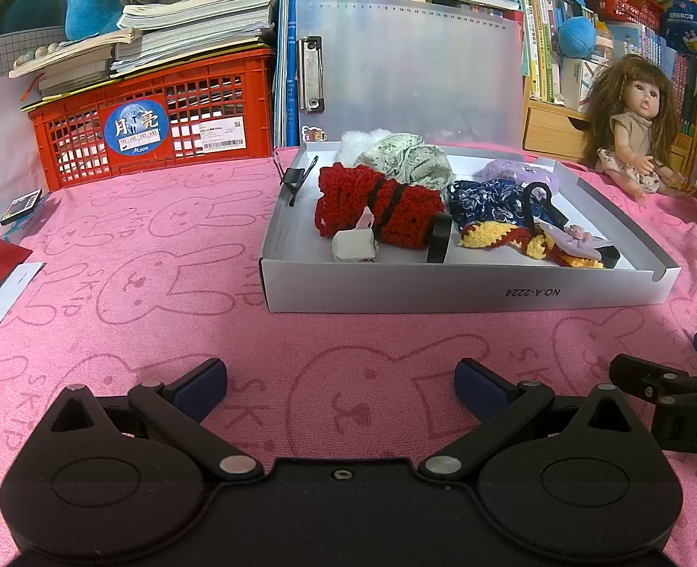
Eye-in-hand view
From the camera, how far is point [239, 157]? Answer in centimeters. 42.0 cm.
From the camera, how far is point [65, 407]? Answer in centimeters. 6.6 cm.
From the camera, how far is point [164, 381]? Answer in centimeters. 15.0 cm.
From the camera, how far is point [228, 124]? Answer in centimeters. 39.5 cm.
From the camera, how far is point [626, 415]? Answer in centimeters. 6.4 cm.
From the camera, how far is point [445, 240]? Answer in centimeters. 21.0 cm.
